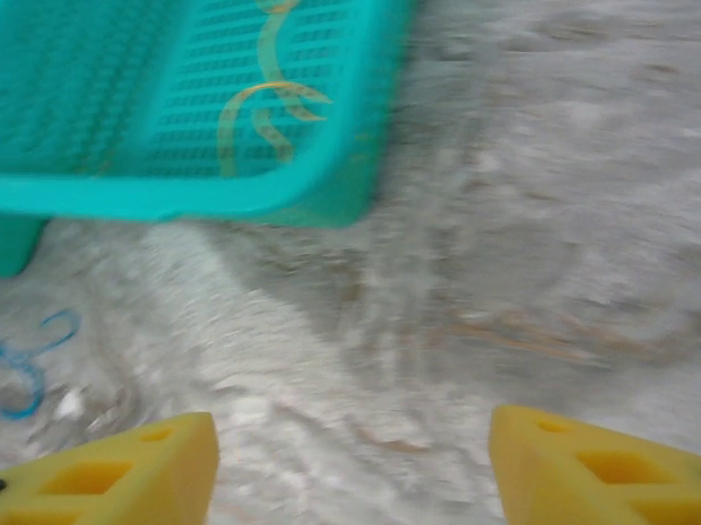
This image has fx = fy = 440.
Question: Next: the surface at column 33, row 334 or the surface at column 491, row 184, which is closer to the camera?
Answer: the surface at column 491, row 184

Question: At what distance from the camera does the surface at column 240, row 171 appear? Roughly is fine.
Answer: approx. 281 millimetres

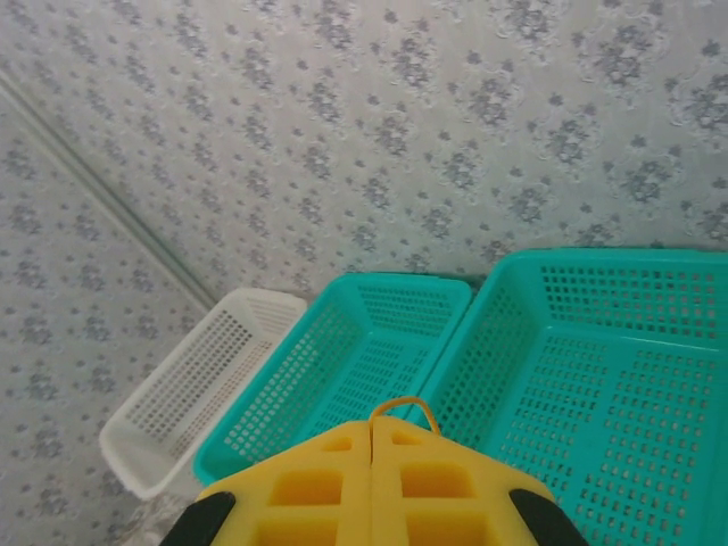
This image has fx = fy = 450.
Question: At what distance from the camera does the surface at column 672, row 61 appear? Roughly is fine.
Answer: approx. 360 millimetres

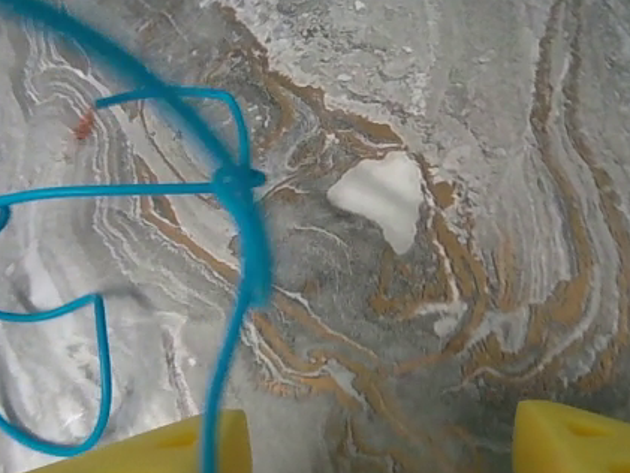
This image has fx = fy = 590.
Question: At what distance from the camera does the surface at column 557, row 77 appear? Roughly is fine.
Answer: approx. 114 millimetres

